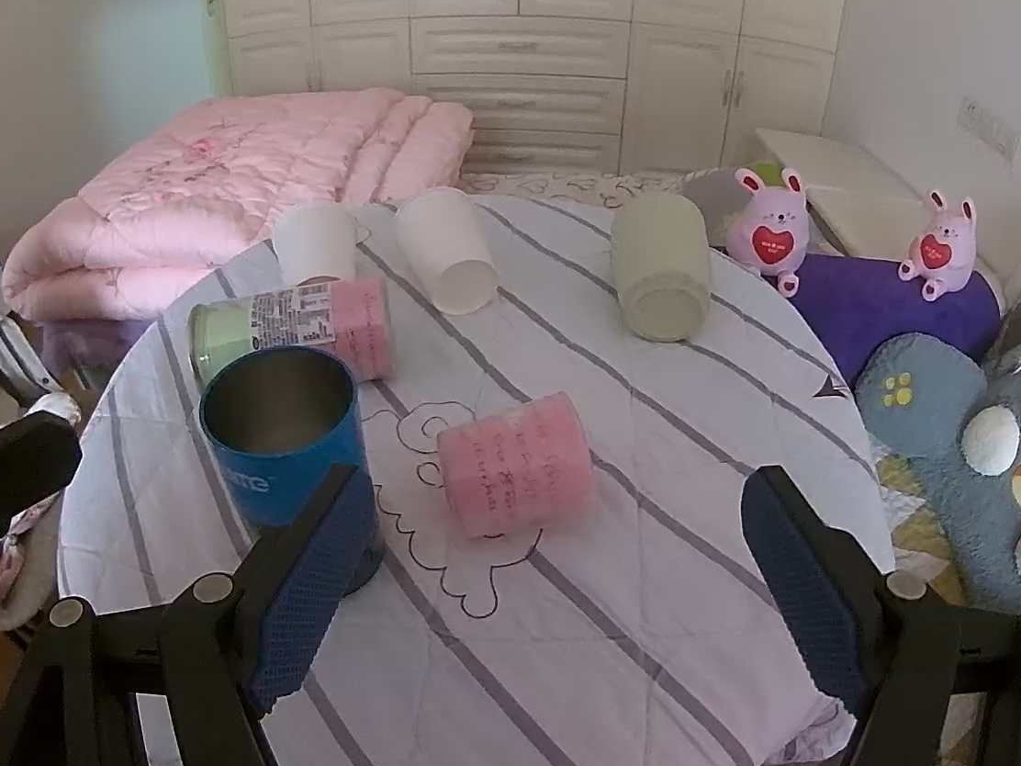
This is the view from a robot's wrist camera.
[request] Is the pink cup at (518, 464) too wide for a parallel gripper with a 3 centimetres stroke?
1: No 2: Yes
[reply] 2
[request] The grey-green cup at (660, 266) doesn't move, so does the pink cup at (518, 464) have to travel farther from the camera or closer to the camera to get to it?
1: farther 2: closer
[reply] 1
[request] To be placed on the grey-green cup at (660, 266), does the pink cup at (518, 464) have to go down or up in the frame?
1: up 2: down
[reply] 1
